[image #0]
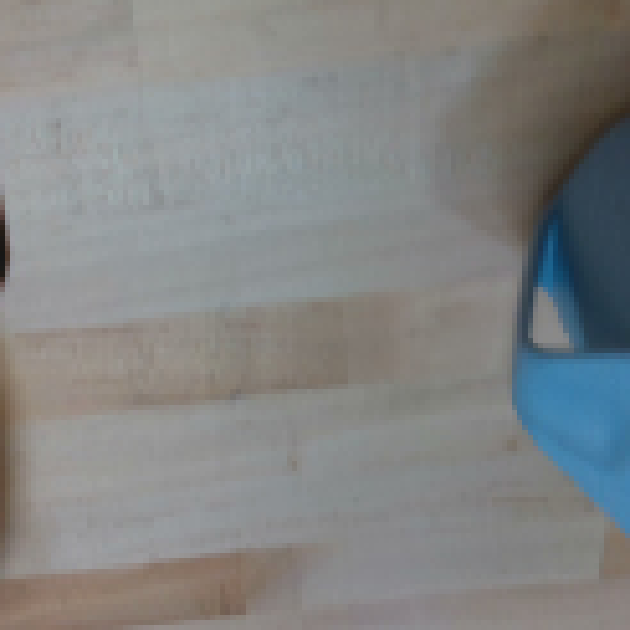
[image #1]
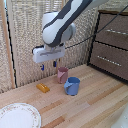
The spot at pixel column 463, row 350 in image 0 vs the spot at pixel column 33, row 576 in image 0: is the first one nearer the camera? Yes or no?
yes
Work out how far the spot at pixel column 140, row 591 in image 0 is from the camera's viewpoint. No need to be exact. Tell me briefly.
34 cm, roughly.
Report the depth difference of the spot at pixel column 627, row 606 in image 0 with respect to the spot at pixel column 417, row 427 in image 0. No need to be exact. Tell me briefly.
Around 6 cm deeper.
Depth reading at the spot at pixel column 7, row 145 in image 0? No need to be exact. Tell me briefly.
The spot at pixel column 7, row 145 in image 0 sits about 24 cm away.
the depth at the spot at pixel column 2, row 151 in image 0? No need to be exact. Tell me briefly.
Estimated at 24 cm.
